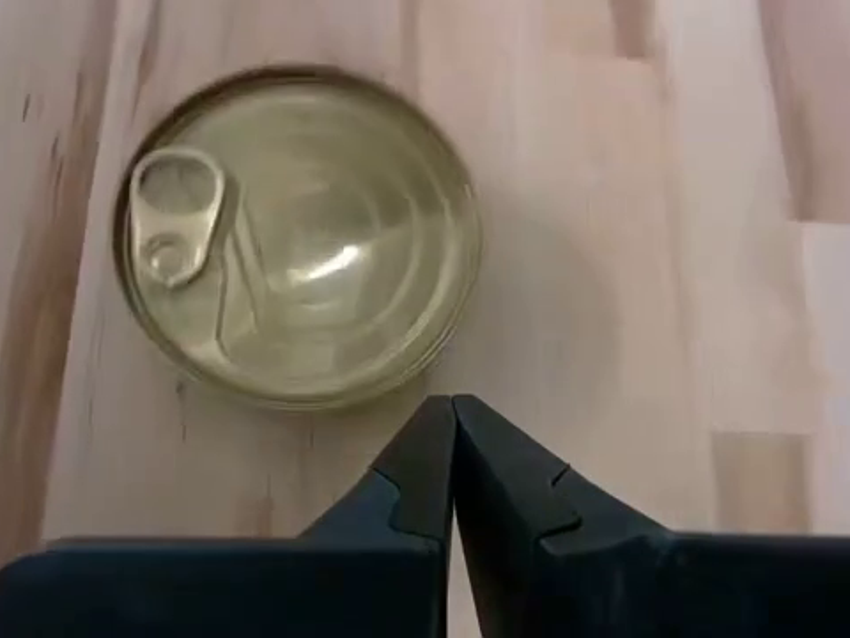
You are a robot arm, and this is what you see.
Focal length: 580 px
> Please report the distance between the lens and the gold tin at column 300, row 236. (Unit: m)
~0.136 m
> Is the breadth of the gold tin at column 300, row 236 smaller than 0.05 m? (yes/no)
No
